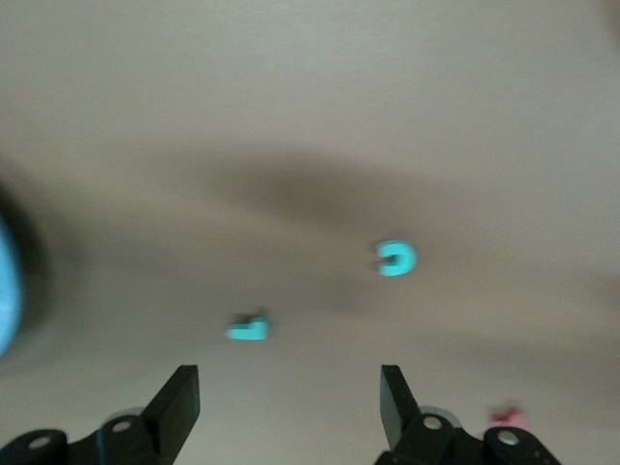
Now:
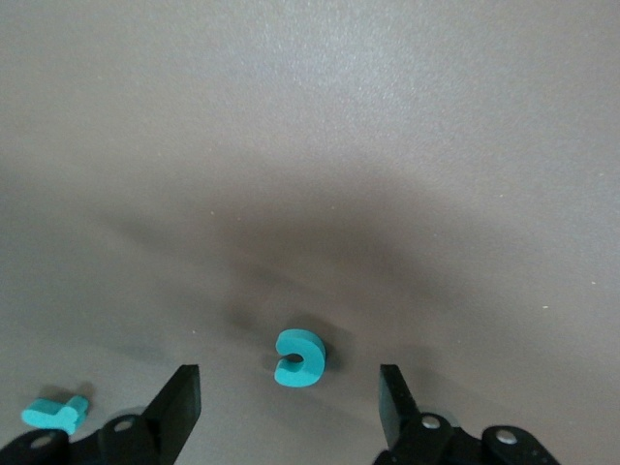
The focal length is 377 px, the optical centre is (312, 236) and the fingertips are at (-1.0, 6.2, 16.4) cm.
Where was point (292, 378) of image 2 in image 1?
[394, 269]
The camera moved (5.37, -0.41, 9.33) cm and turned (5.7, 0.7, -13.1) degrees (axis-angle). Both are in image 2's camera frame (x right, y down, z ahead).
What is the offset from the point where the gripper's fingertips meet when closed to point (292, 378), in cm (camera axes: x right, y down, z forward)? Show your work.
In image 1: (394, 269)
Lens distortion: small
Corrected for the turn = (394, 269) rotated by (-5.7, -0.7, 13.1) degrees = (376, 324)
Disparity in x = 376 − 292 = 84 px
Pixels from centre = 376 − 312 = 64 px
Depth = (focal length × move right − pixels from centre × move ahead) ÷ disparity = (377 × 5.37 − 64 × 9.33) ÷ 84 = (2024.49 − 597.12) ÷ 84 = 1427.37 ÷ 84 = 17.0 cm
Right of the camera = (x − centre x) × depth ÷ focal length = (292 − 312) × 17.0 ÷ 377 = -0.9 cm
Down from the camera = (y − centre y) × depth ÷ focal length = (378 − 236) × 17.0 ÷ 377 = 6.4 cm
From the fingertips = (right, down, depth) − fingertips = (-0.9, 6.4, 17.0) − (-1.0, 6.2, 16.4) = (0.1, 0.2, 0.6) cm
Would closing now pinch that exact spot? yes
